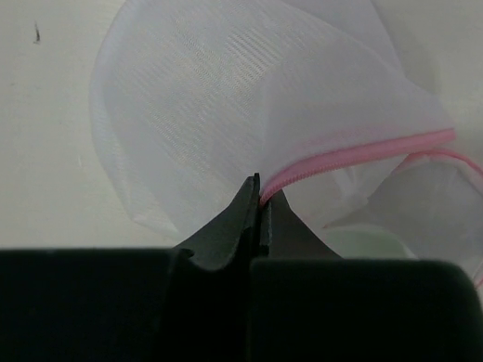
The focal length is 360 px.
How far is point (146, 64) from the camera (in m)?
0.24
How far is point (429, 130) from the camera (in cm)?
26.2
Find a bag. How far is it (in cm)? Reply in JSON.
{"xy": [248, 60], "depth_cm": 24.0}
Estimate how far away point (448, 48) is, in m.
0.24
